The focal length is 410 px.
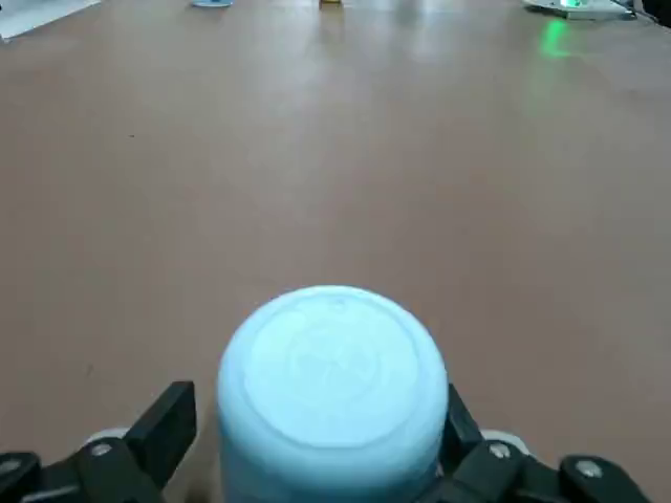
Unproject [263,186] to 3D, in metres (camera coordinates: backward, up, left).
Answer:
(-0.314, 0.055, 0.057)

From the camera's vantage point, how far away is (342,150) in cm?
36.4

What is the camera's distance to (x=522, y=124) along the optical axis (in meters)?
0.424

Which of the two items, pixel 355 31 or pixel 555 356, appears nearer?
pixel 555 356

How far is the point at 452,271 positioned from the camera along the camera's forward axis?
249 mm

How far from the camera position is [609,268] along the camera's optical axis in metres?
0.257

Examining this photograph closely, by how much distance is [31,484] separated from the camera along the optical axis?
3.61 inches

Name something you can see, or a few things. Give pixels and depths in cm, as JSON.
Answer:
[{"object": "blue cup", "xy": [334, 377], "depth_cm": 10.2}]

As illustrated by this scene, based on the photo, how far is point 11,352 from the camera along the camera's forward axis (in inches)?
7.65

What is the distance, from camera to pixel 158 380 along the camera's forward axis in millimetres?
186

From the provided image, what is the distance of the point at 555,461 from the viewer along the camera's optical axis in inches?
6.52

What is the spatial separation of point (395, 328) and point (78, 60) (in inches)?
24.21

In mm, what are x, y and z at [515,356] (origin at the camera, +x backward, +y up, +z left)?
(-204, -50, -90)

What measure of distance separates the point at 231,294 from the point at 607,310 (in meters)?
0.213

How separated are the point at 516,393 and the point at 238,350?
0.140 m

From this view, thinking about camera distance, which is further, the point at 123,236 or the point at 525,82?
the point at 525,82

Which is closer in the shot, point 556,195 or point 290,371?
point 290,371

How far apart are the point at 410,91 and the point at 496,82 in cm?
12.8
